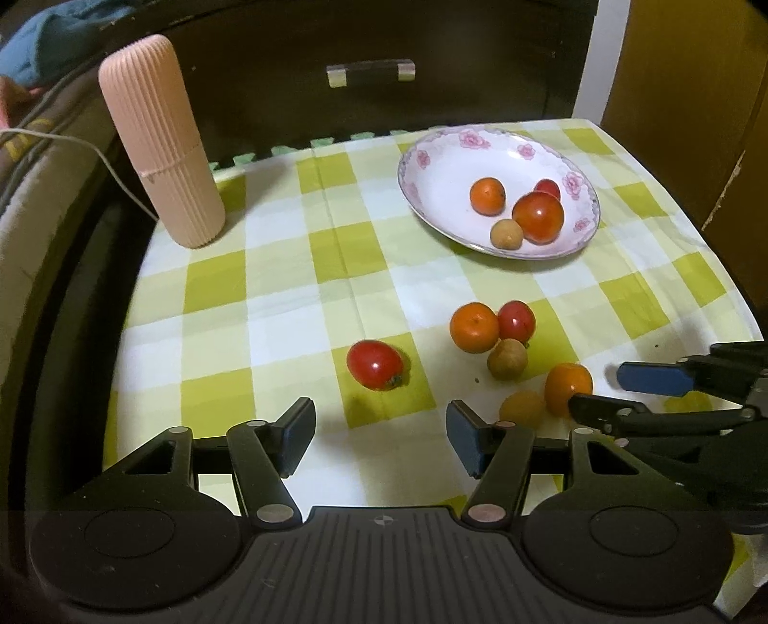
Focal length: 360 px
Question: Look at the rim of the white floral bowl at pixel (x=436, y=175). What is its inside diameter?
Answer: 17.0 cm.

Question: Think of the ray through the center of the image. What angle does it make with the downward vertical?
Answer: 33 deg.

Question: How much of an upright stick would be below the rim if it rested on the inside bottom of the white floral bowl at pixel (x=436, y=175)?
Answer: 2.9 cm.

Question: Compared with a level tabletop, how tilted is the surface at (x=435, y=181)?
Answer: 17 deg.

